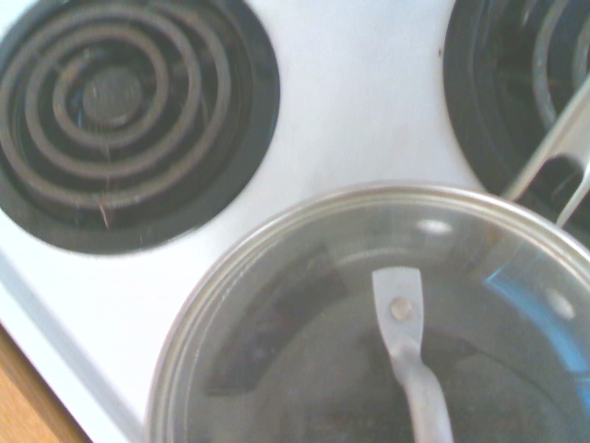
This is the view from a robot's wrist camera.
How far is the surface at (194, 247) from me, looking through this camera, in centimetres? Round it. 30 centimetres
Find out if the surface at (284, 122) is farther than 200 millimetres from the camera yes
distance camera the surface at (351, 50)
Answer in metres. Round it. 0.31 metres
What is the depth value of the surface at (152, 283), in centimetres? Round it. 30 centimetres
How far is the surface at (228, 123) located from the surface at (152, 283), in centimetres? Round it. 10 centimetres
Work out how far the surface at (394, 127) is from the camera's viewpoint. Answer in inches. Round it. 12 inches
